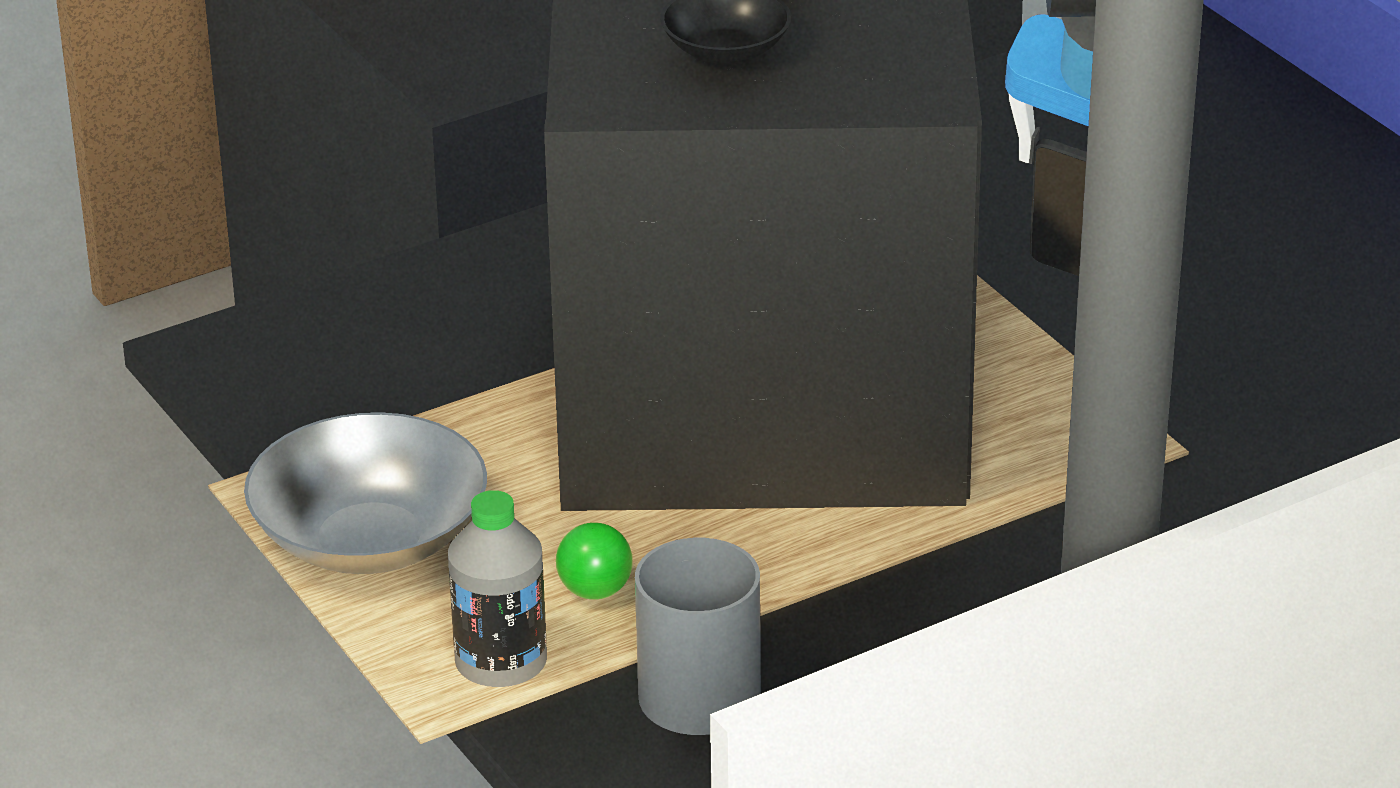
1. Depth check: which is nearer the camera, the ball at (594,561) or the spot at pixel (5,647)?
the ball at (594,561)
2. Which is at less depth: the bottle at (497,596) or the spot at pixel (1,563)?
the bottle at (497,596)
3. Camera distance of the mug at (696,632) in cm?
around 270 centimetres
4. Tell me the distance between the camera and the bowl at (365,490). Answer in cm.
around 299 centimetres
5. Please compare the spot at pixel (1028,75) and the spot at pixel (410,343) and say which is nearer to the camera.
the spot at pixel (1028,75)
6. Report the depth value at the spot at pixel (737,521). Answer in cm.
around 296 centimetres
